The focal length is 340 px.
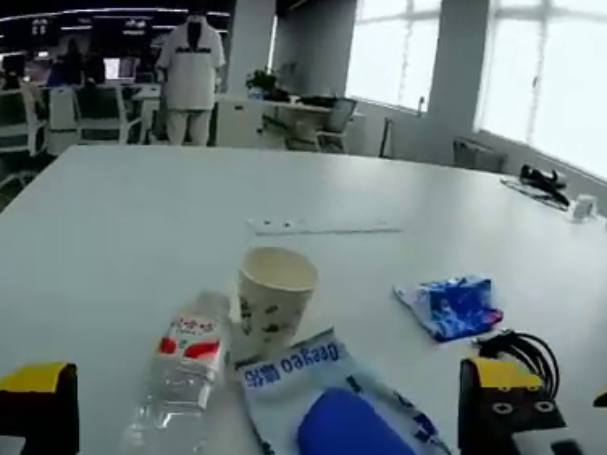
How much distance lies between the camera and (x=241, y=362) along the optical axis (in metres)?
0.26

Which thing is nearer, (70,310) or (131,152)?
(70,310)

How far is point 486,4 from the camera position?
2.28 m

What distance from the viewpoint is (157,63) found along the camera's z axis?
2.44 m

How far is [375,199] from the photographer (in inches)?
30.75

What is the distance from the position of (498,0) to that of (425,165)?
236.6 centimetres

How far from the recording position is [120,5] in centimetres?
422.5

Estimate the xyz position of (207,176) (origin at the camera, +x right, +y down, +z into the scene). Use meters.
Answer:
(-0.218, -0.116, 0.747)

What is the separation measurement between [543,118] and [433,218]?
2.26 metres

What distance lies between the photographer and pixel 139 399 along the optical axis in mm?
219

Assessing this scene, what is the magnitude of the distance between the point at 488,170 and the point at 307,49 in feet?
14.78

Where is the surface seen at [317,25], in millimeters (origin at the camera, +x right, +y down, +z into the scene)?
(318, -3532, 5214)

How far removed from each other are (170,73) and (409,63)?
2628 mm

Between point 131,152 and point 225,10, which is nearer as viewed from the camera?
point 131,152

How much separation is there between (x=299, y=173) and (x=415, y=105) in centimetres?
310.5

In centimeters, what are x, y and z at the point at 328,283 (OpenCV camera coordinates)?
(3.2, 7.1, 42.9)

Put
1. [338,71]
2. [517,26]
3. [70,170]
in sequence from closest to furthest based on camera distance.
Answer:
1. [70,170]
2. [517,26]
3. [338,71]

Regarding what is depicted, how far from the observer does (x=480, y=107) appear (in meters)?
2.64

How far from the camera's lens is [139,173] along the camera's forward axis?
27.47 inches

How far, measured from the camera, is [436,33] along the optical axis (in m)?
3.00

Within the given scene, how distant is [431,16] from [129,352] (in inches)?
156.76

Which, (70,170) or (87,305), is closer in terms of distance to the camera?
(87,305)

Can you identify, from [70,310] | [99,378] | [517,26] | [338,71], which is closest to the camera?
[99,378]
